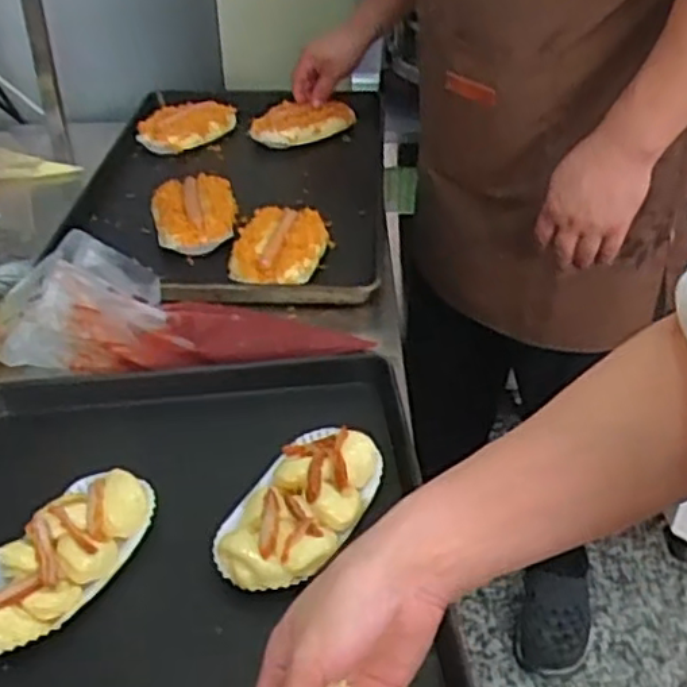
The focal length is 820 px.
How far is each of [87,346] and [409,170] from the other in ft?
3.002

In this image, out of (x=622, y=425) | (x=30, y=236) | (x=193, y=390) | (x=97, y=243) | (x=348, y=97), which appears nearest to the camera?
(x=622, y=425)

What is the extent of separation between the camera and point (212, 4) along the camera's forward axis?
2615mm

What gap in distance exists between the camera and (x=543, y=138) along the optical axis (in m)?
0.912

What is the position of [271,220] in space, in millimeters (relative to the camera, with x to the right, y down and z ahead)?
(-93, -159, 1065)

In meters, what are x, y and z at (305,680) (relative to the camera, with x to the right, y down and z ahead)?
(-0.018, 0.164, 0.401)

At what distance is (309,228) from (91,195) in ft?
1.329

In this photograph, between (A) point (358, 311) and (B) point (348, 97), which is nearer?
(A) point (358, 311)

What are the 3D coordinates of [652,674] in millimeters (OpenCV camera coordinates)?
(544, 582, 1457)

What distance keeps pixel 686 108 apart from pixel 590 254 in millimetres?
176

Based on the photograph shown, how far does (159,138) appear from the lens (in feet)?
4.647

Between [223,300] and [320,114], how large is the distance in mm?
529

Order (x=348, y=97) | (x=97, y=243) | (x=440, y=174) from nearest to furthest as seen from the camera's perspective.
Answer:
(x=97, y=243) < (x=440, y=174) < (x=348, y=97)

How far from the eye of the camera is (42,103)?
1.798 meters

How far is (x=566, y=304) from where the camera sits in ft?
3.424

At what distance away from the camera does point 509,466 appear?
1.319 ft

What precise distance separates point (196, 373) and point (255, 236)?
10.07 inches

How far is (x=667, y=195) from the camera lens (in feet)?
3.182

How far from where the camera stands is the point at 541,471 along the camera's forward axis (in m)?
0.399

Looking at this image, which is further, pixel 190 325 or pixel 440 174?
pixel 440 174

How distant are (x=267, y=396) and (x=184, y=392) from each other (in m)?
0.084

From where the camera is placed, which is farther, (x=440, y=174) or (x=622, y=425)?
(x=440, y=174)

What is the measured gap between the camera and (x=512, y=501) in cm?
40.3
